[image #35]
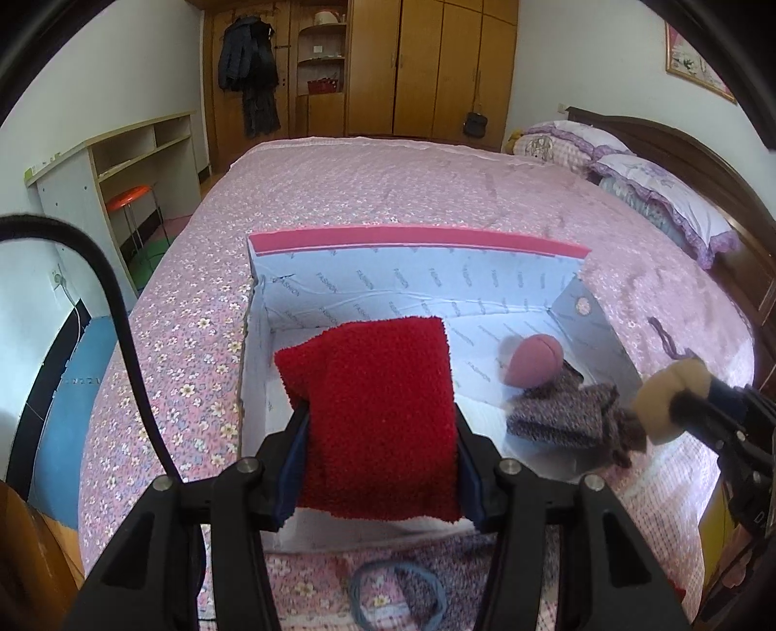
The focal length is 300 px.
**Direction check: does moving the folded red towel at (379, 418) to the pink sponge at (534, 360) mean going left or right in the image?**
right

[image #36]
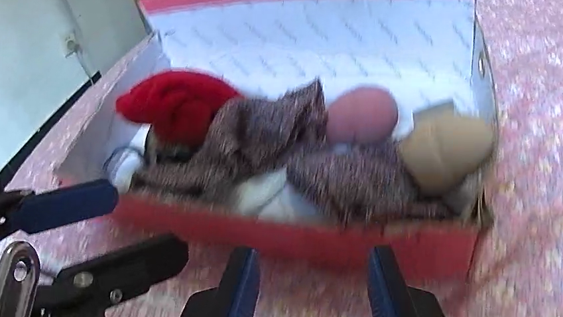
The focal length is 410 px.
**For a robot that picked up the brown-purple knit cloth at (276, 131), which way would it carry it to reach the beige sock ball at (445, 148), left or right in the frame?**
right

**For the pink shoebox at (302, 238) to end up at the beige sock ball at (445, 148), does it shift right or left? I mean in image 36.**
right

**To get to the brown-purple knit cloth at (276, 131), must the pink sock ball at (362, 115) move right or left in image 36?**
left

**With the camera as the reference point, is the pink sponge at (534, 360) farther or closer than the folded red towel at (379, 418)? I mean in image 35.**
farther

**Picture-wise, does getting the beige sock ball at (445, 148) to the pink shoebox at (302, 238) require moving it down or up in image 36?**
down

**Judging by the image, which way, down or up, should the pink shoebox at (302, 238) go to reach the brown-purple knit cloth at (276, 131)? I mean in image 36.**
up

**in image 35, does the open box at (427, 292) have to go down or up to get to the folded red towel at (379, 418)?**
down

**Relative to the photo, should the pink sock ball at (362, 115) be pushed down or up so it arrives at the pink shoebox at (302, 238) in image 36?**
down

